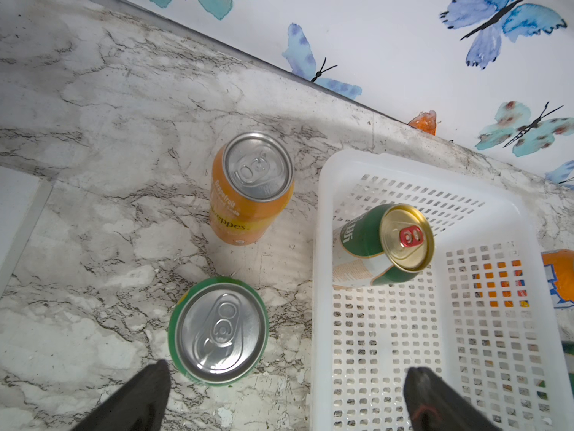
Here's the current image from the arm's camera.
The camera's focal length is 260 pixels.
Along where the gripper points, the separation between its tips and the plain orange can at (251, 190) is 114 millimetres.
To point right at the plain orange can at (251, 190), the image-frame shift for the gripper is up.
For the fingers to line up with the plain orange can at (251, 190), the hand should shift 25 millimetres to the left.
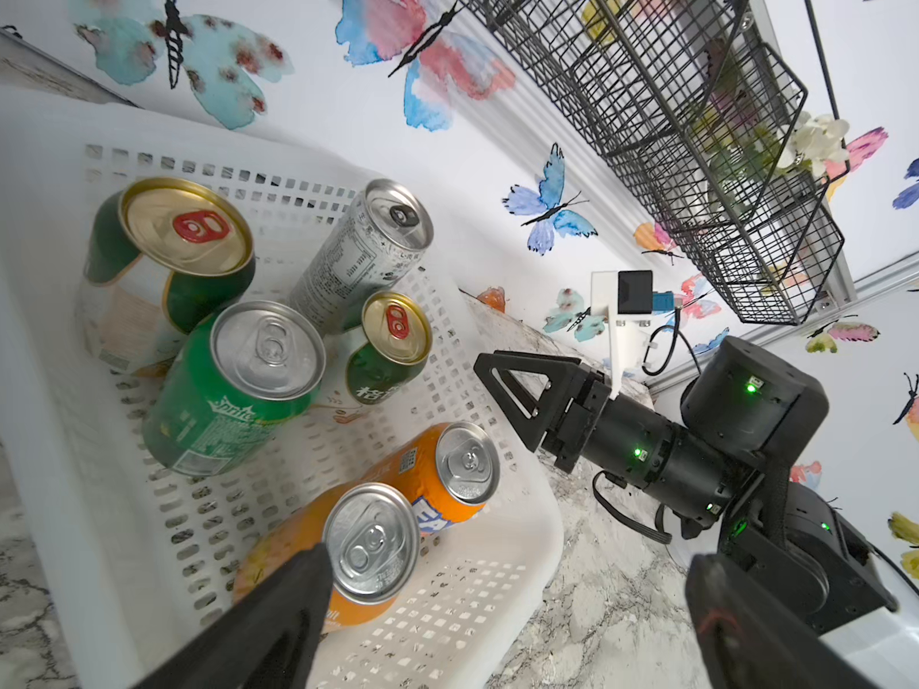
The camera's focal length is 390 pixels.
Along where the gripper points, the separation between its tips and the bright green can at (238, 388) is 93 millimetres.
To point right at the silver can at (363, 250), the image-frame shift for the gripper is up.
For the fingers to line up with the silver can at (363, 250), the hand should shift 96 millimetres to the left.
